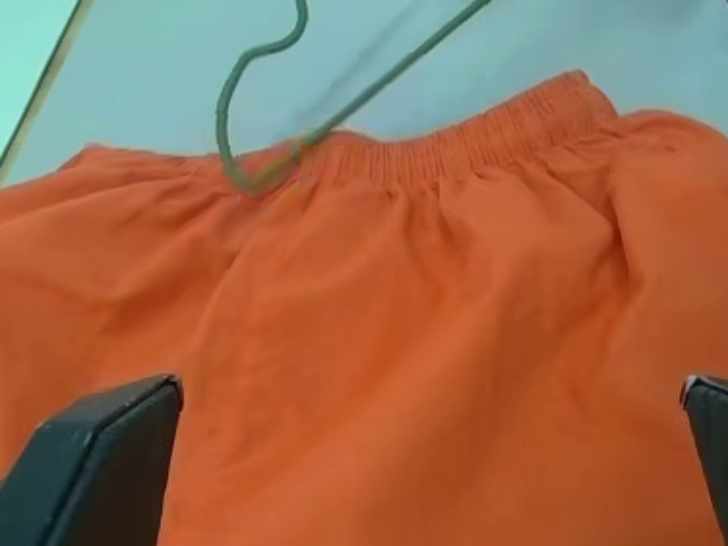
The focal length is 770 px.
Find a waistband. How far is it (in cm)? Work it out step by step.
Position in the image: (562, 109)
Endpoints: (313, 175), (607, 100)
Apparent size = sqrt((607 - 313)**2 + (175 - 100)**2) = 303 px
Actual size ~ 12.7 cm
Distance = focal length * actual size / apparent size = 770 * 12.7 / 303 = 32.3 cm
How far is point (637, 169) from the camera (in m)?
0.285
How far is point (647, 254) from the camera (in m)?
0.264
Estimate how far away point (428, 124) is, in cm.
35.9
